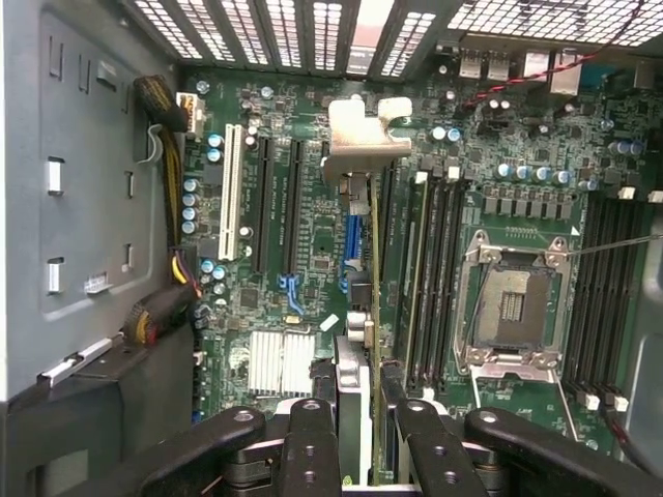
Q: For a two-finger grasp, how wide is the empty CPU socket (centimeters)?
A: 8.0 cm
